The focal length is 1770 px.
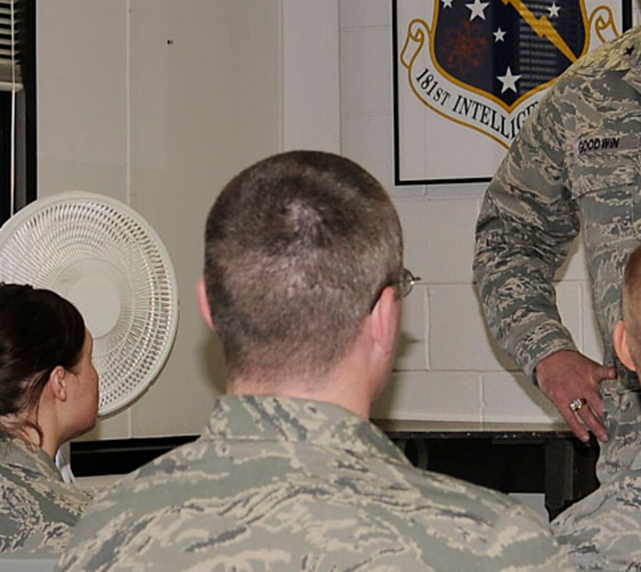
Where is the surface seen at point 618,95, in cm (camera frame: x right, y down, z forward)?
(61, -39, 366)

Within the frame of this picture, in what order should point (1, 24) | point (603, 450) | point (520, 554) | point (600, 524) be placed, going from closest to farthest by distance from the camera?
point (520, 554)
point (600, 524)
point (603, 450)
point (1, 24)

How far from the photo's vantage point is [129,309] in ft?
12.4

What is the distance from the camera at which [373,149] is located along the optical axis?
5350mm

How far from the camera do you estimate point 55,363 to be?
3.05 meters

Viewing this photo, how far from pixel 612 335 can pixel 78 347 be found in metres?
0.97

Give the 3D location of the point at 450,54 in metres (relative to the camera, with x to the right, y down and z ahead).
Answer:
(0.38, -0.67, 5.24)

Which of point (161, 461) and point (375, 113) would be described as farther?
point (375, 113)

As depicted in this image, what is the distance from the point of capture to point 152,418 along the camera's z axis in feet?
16.5

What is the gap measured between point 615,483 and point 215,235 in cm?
69

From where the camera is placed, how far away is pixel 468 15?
5212 mm

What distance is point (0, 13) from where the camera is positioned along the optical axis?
184 inches

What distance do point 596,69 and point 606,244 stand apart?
0.37 m

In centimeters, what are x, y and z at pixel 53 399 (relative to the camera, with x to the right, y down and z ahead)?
(-46, 20, 303)

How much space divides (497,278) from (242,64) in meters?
1.67

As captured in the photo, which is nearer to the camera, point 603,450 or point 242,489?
point 242,489

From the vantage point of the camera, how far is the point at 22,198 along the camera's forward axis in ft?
15.4

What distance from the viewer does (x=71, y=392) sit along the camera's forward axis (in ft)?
10.1

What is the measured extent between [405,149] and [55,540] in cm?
273

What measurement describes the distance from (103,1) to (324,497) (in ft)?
12.1

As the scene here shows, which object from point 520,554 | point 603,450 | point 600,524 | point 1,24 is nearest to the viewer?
point 520,554

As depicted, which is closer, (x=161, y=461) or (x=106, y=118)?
(x=161, y=461)

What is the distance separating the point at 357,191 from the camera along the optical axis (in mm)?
1669
